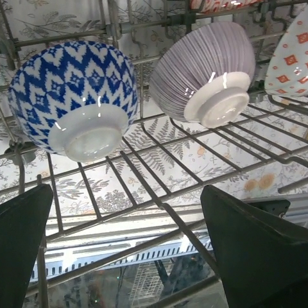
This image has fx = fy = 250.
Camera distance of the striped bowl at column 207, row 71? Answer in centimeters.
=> 21.0 cm.
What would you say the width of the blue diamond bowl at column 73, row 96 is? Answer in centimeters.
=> 9.5 cm.
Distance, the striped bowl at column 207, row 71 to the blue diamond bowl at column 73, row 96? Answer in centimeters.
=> 11.4 cm.
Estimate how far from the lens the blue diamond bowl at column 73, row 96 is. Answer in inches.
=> 7.0 in.
